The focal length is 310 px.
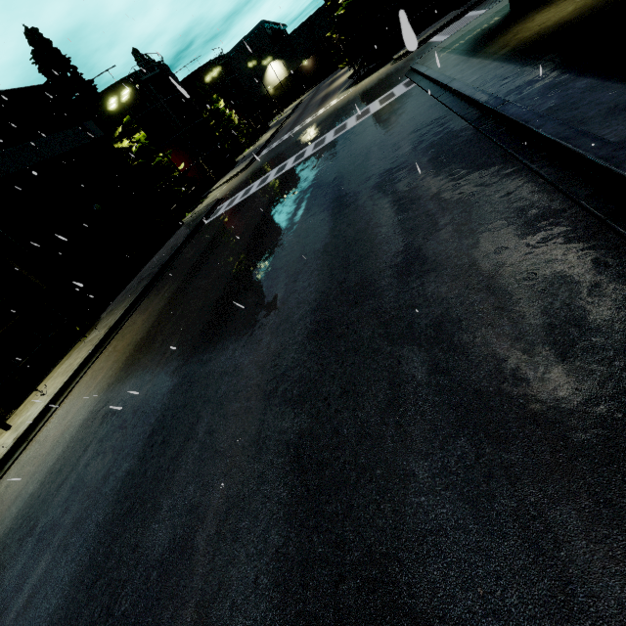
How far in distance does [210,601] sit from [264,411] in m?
2.16

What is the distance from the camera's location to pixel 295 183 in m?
14.5

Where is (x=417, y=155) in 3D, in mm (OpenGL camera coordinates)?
(2876, 4361, -8641)

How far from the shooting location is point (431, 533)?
2.60 m

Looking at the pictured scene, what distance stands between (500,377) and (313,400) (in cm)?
232

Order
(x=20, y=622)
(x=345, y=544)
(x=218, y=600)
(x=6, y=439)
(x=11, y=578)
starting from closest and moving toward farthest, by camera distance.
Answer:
(x=345, y=544) < (x=218, y=600) < (x=20, y=622) < (x=11, y=578) < (x=6, y=439)

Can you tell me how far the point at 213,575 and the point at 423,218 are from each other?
6336 millimetres

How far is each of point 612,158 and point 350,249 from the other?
422 cm

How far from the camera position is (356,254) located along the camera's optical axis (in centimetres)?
661

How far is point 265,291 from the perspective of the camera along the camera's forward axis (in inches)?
309

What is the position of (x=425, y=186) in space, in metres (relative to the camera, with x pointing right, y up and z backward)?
(2.54, 2.85, -7.04)

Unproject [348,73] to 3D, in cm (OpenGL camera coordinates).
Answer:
(501, 3355, -4391)

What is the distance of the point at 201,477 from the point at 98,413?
18.4 ft

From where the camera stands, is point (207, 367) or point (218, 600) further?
point (207, 367)

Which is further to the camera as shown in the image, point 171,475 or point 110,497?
point 110,497

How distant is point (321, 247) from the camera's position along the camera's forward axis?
7844mm

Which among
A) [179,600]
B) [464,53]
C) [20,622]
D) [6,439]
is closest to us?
[179,600]

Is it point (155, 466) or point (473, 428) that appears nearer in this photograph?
point (473, 428)

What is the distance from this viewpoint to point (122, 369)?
31.9 ft

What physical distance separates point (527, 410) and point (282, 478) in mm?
2738

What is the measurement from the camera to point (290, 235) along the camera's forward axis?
385 inches

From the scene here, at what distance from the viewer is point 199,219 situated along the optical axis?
872 inches

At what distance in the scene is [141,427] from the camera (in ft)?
21.4
